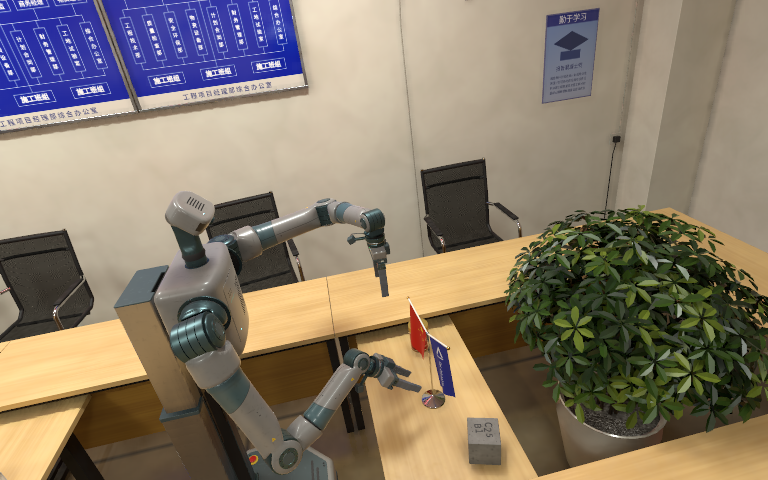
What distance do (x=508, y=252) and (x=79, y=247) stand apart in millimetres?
2986

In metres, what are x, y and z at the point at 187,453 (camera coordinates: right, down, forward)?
(-0.658, 0.715, 1.428)

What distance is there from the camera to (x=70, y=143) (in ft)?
9.151

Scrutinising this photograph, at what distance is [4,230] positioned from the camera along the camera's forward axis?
2943 millimetres

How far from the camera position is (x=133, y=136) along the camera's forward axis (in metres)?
2.843

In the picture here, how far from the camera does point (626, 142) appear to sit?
354.9 cm

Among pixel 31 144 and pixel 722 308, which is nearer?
pixel 722 308

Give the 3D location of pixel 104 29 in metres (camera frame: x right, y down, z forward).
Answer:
(-1.661, -1.251, 2.534)

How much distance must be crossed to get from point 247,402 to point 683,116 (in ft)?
11.712

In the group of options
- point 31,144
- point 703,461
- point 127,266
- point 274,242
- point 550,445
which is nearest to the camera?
point 703,461

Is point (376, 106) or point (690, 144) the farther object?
point (690, 144)

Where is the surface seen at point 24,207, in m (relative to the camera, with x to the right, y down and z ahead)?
(-2.447, -0.221, 2.904)

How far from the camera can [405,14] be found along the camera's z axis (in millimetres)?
2839

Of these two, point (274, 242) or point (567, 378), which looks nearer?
point (567, 378)

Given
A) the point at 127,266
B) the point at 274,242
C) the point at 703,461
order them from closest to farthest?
1. the point at 703,461
2. the point at 274,242
3. the point at 127,266

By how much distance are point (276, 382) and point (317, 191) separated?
1.571 meters

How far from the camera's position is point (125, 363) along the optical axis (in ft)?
6.209

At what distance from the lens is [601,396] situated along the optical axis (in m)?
1.345

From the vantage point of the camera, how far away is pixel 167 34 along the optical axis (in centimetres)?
261.5

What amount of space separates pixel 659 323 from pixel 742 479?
1.455ft

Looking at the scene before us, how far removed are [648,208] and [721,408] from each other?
8.629 ft

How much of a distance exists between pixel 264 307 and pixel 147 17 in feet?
6.256

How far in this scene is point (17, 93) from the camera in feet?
8.525
